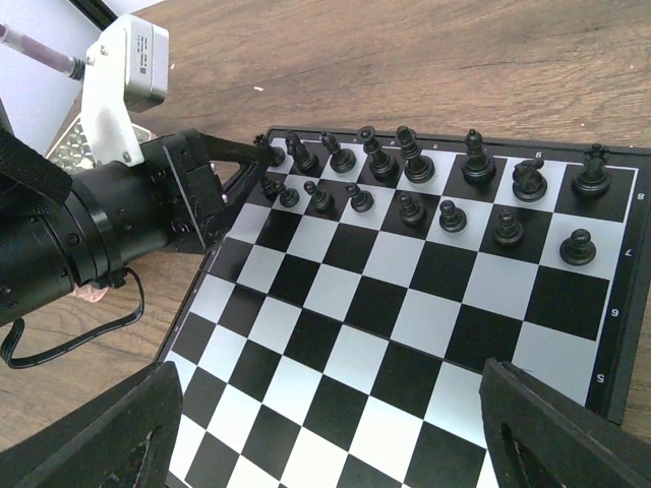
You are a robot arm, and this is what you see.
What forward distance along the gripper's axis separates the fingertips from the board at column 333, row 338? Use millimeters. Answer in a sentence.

The approach-axis offset between the TCP and the board at column 333, row 338 is 124 millimeters.

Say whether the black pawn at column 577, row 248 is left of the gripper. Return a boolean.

False

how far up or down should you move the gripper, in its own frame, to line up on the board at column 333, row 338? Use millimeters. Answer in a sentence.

The up/down offset of the board at column 333, row 338 from the tool axis, in the gripper's own frame, is 83 millimeters down.

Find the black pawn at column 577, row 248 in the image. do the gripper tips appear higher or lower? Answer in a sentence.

The gripper tips are lower in the image.

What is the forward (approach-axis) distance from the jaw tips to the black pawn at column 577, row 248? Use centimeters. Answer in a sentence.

Ignoring sideways offset, the black pawn at column 577, row 248 is ahead of the fingertips along the gripper's axis by 10.4 centimeters.

